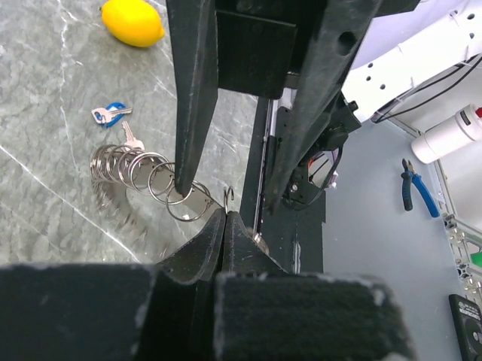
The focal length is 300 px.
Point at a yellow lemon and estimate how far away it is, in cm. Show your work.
Position in the image: (132, 20)
Edge pixels: (104, 23), (160, 23)
Apparent size = 160 - 104 = 56 px
Physical size ≈ 8.1 cm
Distance from the camera = focal length × physical size / apparent size = 300 × 8.1 / 56 = 43.4 cm
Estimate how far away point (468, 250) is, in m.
0.69
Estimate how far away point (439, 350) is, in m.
0.49
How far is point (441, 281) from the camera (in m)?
0.58
